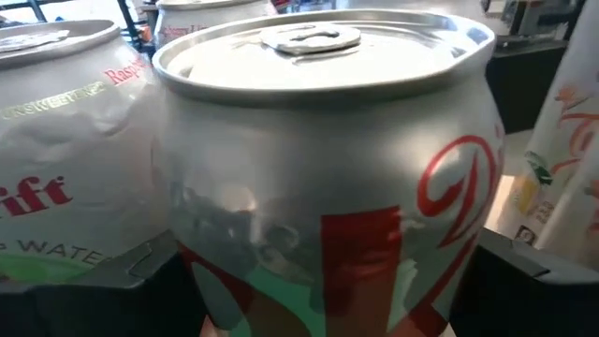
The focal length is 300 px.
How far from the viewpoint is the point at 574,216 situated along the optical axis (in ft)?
0.374

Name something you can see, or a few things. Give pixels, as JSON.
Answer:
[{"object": "white sparkling-water can", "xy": [65, 159]}]

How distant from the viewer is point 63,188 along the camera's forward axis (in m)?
0.077

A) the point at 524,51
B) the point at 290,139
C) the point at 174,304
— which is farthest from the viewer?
the point at 524,51

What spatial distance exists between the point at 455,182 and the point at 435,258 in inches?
0.62

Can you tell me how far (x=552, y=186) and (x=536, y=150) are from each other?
0.016 metres

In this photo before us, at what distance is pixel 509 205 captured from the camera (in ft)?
0.508

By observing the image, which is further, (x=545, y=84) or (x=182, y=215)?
(x=545, y=84)

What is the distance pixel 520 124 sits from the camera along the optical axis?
209.4 centimetres

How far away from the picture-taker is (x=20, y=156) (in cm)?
7.0

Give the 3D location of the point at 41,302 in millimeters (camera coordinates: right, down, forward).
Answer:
(-31, 17, 37)

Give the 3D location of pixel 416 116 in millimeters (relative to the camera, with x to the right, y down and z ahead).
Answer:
(20, -8, 50)

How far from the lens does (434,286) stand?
62 millimetres

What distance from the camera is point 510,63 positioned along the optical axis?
180.2 cm

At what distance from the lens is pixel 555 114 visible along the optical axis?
0.380 ft

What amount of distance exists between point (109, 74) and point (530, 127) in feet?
8.770

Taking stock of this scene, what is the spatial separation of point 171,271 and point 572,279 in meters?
0.080

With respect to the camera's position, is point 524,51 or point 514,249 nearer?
point 514,249
